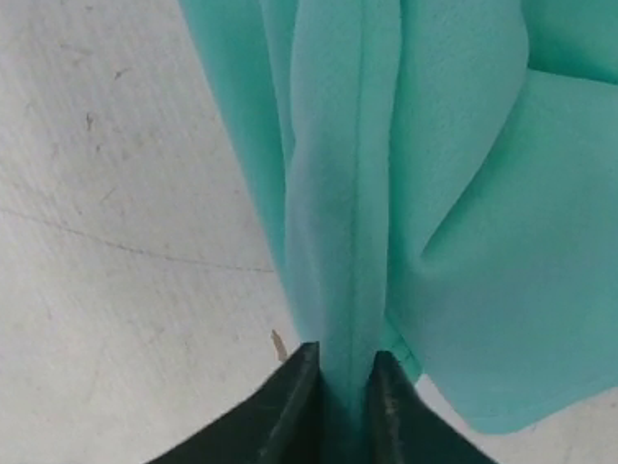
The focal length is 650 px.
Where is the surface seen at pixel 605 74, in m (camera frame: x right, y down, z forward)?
(0.075, -0.040, 0.160)

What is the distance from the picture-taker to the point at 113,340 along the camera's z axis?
0.224 metres

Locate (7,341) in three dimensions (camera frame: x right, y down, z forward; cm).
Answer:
(-10.4, 3.8, 23.0)

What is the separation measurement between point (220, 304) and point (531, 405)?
0.107 metres

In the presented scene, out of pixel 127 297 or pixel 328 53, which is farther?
pixel 127 297

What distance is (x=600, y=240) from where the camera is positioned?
0.538 feet

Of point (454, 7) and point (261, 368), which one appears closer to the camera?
point (454, 7)

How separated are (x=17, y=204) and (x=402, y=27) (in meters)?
0.139

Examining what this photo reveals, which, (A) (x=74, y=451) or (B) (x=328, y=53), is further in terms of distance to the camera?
(A) (x=74, y=451)

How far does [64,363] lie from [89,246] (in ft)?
0.153

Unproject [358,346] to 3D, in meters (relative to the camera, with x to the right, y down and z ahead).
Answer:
(0.010, 0.023, 0.129)

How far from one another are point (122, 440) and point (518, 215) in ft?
0.546

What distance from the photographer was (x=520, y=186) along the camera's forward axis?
15.6 cm

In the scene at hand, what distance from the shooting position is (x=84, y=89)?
0.643ft

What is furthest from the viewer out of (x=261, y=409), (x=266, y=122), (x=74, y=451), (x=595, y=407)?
(x=74, y=451)

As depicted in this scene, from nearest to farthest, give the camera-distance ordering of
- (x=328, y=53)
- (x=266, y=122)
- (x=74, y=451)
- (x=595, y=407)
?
1. (x=328, y=53)
2. (x=266, y=122)
3. (x=595, y=407)
4. (x=74, y=451)

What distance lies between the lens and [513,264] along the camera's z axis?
16.4cm

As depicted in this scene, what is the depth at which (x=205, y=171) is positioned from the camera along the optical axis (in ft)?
0.653

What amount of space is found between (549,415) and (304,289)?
0.392ft

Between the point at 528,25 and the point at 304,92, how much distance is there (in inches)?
2.77

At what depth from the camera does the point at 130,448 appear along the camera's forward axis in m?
0.239

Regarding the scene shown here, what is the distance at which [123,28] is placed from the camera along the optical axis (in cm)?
18.9

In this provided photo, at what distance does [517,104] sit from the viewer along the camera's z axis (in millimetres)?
153
